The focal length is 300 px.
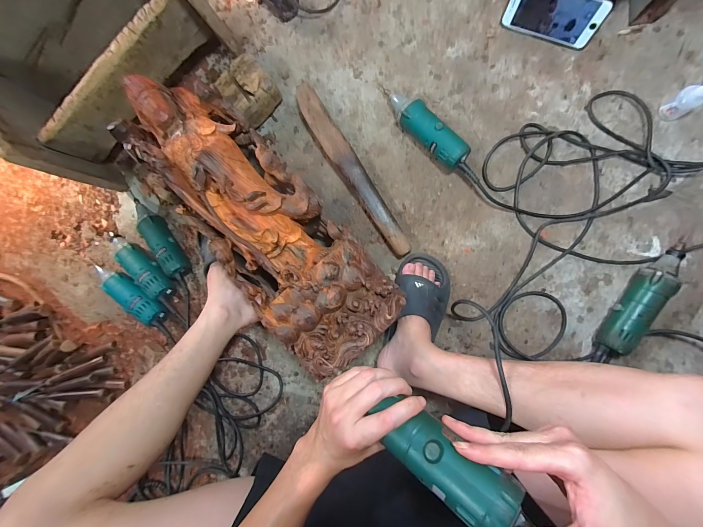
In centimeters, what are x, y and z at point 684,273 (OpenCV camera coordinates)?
(58.7, 1.7, 52.5)

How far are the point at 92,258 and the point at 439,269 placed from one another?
81.1 centimetres

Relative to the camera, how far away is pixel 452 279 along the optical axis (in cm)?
59.0

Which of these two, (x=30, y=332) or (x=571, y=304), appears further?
(x=30, y=332)

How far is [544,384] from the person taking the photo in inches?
14.13

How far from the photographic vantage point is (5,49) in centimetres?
60.3

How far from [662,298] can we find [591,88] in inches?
15.53

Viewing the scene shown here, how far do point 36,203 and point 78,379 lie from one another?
470 millimetres

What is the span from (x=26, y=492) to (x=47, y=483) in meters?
0.027

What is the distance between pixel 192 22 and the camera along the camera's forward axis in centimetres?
57.7

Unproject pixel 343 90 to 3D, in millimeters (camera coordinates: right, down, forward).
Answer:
(-16, -366, 628)

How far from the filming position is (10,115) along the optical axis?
53.7 centimetres

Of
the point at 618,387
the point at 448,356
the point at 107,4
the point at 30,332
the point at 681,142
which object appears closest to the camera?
the point at 618,387

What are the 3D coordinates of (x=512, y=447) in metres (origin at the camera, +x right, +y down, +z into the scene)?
(0.130, 0.149, 0.240)

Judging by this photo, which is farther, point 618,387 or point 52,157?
point 52,157

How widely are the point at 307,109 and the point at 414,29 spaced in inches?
10.89

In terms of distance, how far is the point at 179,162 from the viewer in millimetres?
498

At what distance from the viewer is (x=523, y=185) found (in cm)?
57.1

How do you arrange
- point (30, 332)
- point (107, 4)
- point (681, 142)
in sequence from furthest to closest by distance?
point (30, 332)
point (107, 4)
point (681, 142)

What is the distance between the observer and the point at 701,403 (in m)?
0.276

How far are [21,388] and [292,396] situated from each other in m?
0.655

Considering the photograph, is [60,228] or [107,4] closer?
[107,4]

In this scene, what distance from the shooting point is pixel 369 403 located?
0.289 m
